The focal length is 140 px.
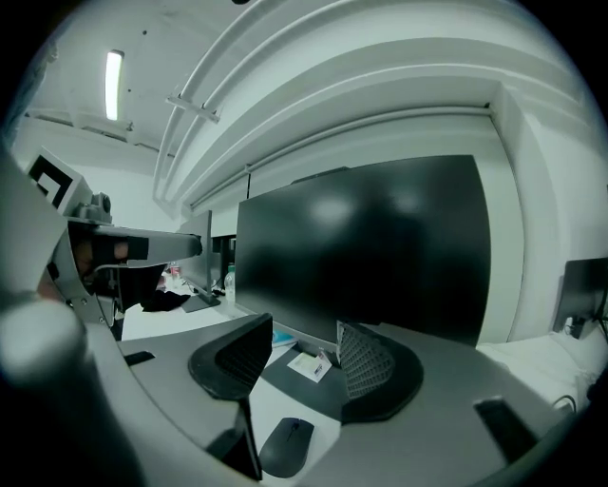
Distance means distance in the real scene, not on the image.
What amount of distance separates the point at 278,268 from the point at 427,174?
11.91 inches

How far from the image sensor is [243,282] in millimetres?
358

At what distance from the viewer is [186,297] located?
0.629m

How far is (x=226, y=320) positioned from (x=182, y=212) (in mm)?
2410

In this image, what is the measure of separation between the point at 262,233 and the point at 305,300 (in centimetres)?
17.7

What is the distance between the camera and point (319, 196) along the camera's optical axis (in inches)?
9.76

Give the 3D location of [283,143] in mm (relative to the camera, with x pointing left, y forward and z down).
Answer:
(151, 870, -699)

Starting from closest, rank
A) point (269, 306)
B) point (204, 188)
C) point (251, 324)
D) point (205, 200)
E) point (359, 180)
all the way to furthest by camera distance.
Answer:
point (251, 324) → point (359, 180) → point (269, 306) → point (204, 188) → point (205, 200)

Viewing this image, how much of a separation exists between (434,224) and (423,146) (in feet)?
2.193

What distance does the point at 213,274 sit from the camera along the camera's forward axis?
84.3 cm

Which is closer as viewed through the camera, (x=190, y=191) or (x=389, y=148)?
(x=389, y=148)

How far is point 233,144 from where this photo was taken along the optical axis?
3.392 feet

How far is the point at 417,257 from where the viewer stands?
6.31 inches

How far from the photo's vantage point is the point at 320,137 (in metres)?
0.759

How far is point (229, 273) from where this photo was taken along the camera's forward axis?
0.512 meters

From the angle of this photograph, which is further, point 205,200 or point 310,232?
point 205,200

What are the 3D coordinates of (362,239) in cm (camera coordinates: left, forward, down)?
(-8.4, 20.3, -0.7)

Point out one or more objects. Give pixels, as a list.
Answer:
- mouse [286, 445]
